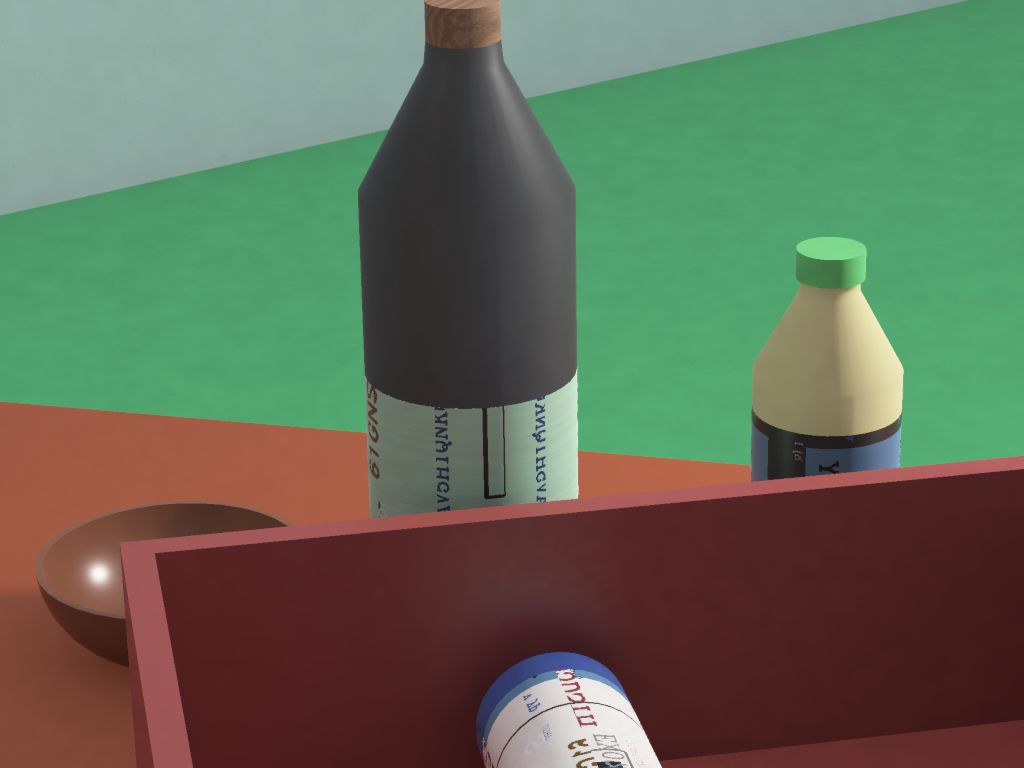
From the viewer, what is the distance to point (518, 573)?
1.120 metres

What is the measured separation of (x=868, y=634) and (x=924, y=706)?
1.77 inches

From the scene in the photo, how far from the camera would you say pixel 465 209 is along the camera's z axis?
109.5cm

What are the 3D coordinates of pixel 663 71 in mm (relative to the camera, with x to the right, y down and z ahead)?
(240, -494, 4452)

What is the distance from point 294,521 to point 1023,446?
180.0cm

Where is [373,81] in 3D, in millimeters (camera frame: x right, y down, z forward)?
(-204, -446, 4147)

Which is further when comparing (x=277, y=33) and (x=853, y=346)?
(x=277, y=33)

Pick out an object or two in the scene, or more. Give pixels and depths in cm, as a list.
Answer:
- bottle (468,287): 110.4 cm

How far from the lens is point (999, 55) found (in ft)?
14.787

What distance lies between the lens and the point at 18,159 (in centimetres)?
383.8

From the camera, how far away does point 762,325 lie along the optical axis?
3.417m

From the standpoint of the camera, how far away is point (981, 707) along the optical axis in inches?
46.68

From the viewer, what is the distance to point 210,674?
1110 mm

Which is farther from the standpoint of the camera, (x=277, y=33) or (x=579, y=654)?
(x=277, y=33)

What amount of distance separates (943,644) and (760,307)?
231.6 cm

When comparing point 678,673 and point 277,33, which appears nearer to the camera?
point 678,673

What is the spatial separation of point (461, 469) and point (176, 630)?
131 millimetres

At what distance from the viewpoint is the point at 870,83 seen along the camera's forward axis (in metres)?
4.372
